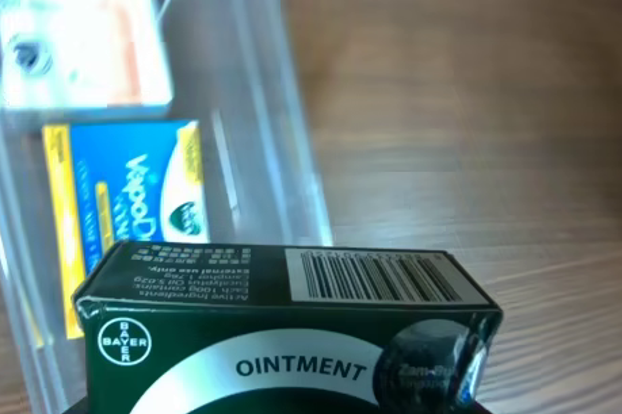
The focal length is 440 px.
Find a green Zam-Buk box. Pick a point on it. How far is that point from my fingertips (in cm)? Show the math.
Where the fingertips would meet: at (277, 398), depth ≈ 9.5 cm
Green Zam-Buk box: at (285, 359), depth ≈ 6.3 cm
Ahead = object depth - fingertip depth = 6.3 - 9.5 = -3.2 cm
Right of the fingertips ≈ 0.1 cm
Down from the fingertips ≈ -1.7 cm
Distance = sqrt(ahead^2 + right^2 + down^2) = sqrt((-3.2)^2 + 0.1^2 + (-1.7)^2) = 3.6 cm
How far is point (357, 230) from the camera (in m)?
0.327
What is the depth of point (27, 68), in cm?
20.9
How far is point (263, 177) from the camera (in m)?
0.301
